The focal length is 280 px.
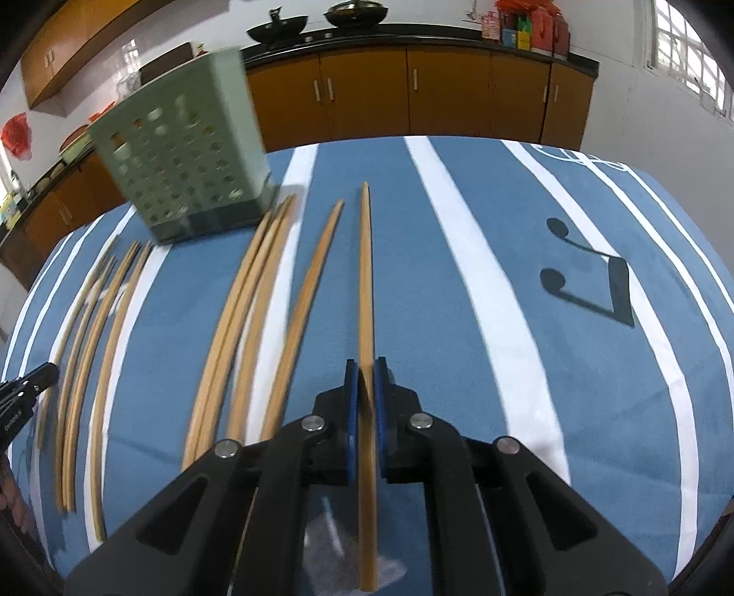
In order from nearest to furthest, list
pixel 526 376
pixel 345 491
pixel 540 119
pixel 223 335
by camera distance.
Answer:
pixel 345 491 → pixel 526 376 → pixel 223 335 → pixel 540 119

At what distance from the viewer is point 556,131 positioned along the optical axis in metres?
1.15

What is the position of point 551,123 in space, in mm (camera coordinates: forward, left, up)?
(1109, -1060, 1005)

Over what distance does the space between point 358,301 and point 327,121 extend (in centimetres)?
126.5

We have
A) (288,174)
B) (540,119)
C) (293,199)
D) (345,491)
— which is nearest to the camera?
(345,491)

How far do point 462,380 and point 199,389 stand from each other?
133mm

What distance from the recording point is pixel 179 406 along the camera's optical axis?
12.3cm

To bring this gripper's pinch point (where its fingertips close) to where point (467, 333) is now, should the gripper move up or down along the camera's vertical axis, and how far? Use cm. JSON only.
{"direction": "up", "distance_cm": 1.9}

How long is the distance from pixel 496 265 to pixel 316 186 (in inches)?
6.60

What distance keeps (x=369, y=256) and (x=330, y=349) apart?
0.07 m

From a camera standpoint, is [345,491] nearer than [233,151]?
Yes

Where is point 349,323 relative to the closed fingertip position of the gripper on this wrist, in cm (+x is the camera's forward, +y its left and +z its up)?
(2.0, 1.0, 2.4)

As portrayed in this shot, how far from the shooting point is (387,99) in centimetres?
104.9

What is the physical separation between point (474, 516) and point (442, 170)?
0.882 feet

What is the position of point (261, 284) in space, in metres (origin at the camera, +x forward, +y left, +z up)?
(0.168, 0.065, 0.009)

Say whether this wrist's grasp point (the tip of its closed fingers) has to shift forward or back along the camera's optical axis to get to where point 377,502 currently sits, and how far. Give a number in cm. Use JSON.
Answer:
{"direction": "back", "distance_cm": 3.5}

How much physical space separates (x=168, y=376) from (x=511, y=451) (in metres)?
0.17

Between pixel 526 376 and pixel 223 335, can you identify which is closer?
pixel 526 376

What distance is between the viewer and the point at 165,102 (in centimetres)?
11.3

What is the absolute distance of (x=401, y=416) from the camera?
83 mm

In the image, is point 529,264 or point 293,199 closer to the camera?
point 529,264

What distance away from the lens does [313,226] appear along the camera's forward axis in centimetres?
20.3

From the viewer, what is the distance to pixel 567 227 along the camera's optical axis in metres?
0.19

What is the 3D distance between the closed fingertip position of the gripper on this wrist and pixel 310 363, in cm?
3.0

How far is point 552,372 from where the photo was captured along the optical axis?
119 mm

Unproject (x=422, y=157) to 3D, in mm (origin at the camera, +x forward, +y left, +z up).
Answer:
(262, -58, 146)

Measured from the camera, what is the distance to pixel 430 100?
1.06 metres
